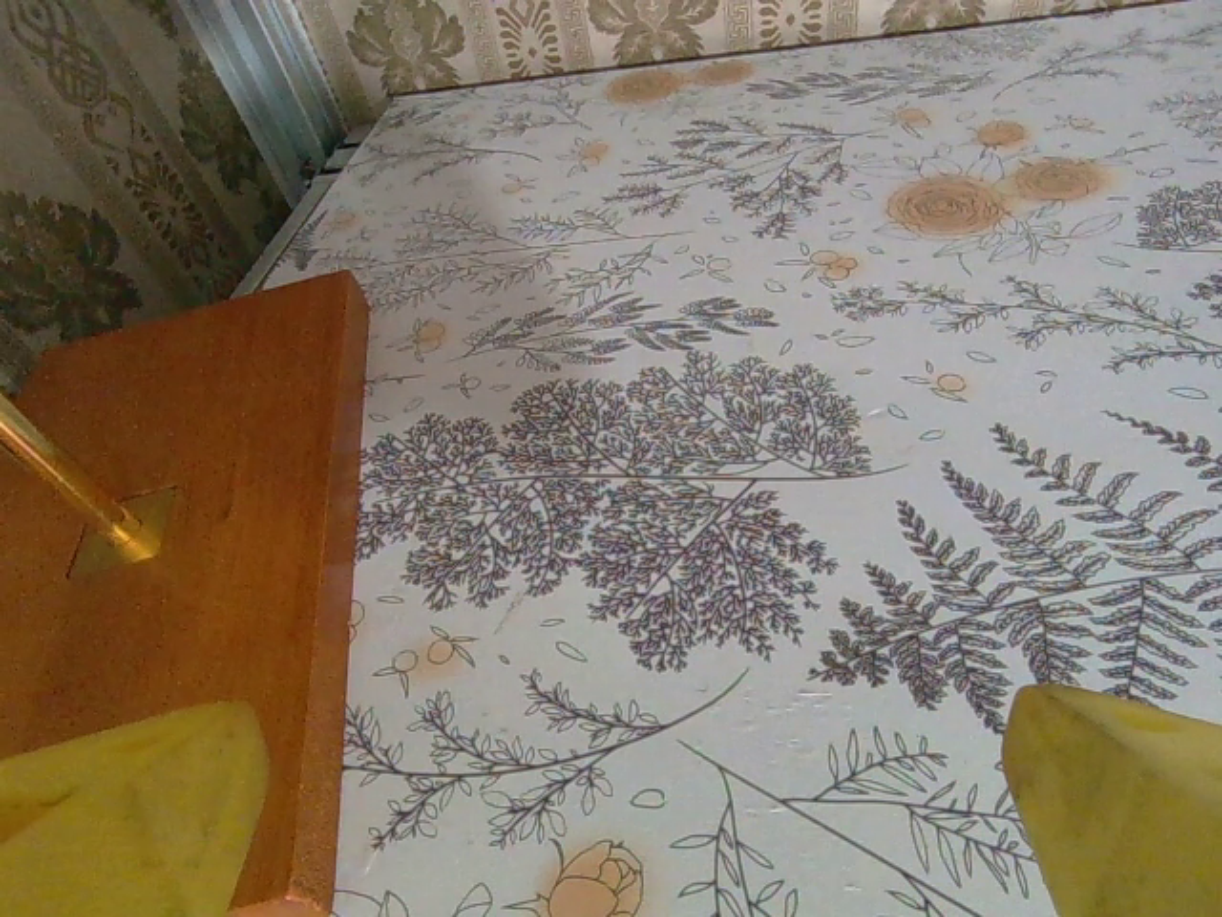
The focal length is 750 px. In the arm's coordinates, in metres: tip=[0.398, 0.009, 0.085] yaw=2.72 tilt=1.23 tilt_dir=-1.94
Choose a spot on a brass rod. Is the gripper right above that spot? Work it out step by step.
Brass rod: pixel (67, 488)
Spot straight below the gripper: (685, 883)
Gap right in the image ≈ -0.149 m
Gap up in the image ≈ 0.087 m
Image right, in the arm's axes = (cos(yaw), sin(yaw)) = (cos(2.72), sin(2.72)) = (-0.912, 0.409)
Image up, in the arm's axes = (-sin(yaw), cos(yaw)) = (-0.409, -0.912)
Move = gap right × image right + gap up × image up = -0.149 × (-0.912, 0.409) + 0.087 × (-0.409, -0.912) = (0.100, -0.140) m
Goal = tip + move = (0.398, 0.009) + (0.100, -0.140) = (0.498, -0.131) m
Length of the move = √(0.100² + (-0.140)²) = 0.172 m
Lined up (within 0.02 m)? 0.172 ≥ 0.02, so no
